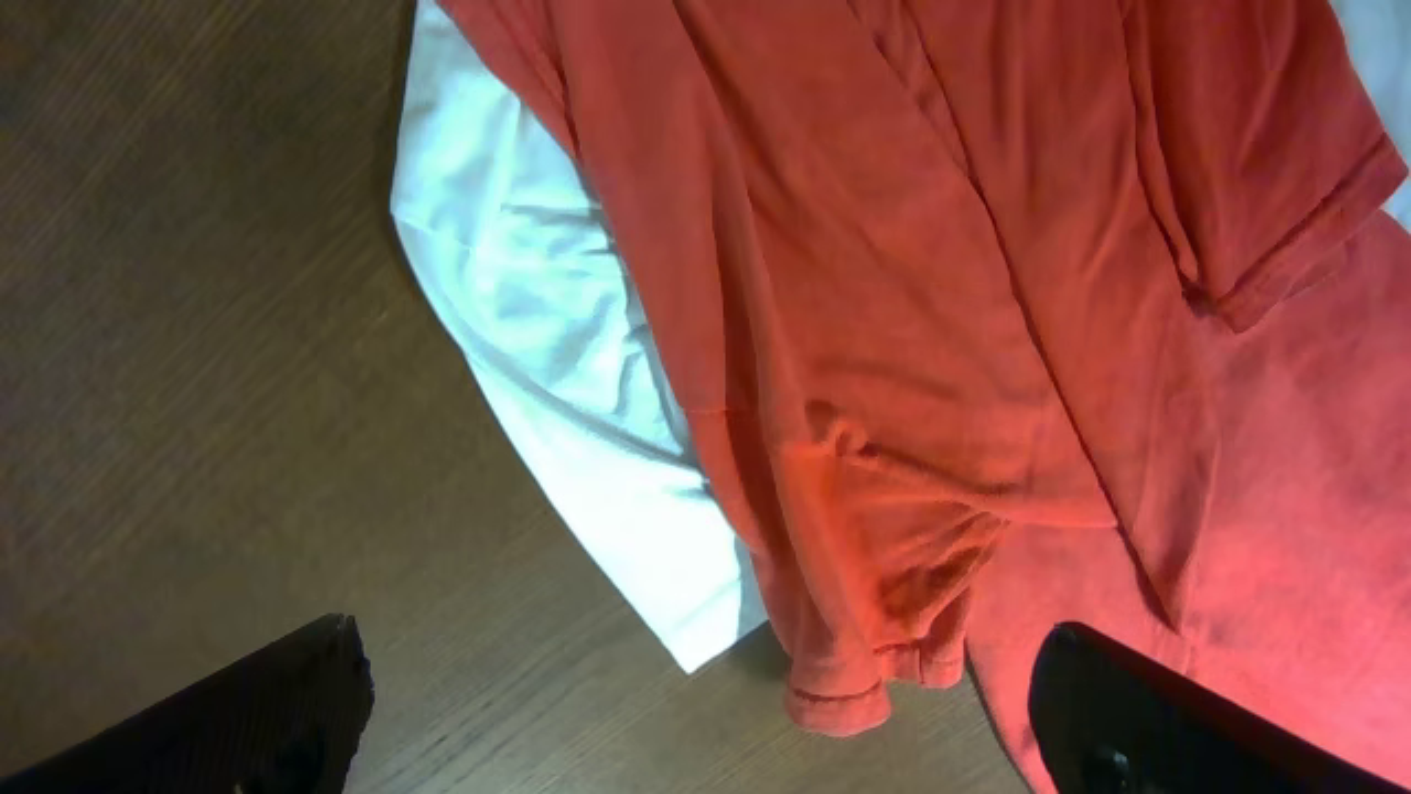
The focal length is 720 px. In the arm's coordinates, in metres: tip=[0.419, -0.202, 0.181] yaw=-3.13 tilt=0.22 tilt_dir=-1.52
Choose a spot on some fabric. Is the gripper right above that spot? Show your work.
Fabric: pixel (516, 265)
Going straight down, the gripper lands at: (705, 395)
Offset right in the picture ~ -0.069 m
Offset up in the picture ~ 0.046 m
Picture right, in the arm's axes = (cos(yaw), sin(yaw)) = (cos(-3.13), sin(-3.13)) = (-1.000, -0.012)
Picture up, in the arm's axes = (-sin(yaw), cos(yaw)) = (0.012, -1.000)
Move = offset right * picture right + offset up * picture up = -0.069 * (-1.000, -0.012) + 0.046 * (0.012, -1.000) = (0.070, -0.045) m
Goal = tip + move = (0.419, -0.202) + (0.070, -0.045) = (0.489, -0.247) m
Distance to move = sqrt(0.070**2 + (-0.045)**2) = 0.083 m
Lined up (within 0.02 m)? 0.083 >= 0.02, so no
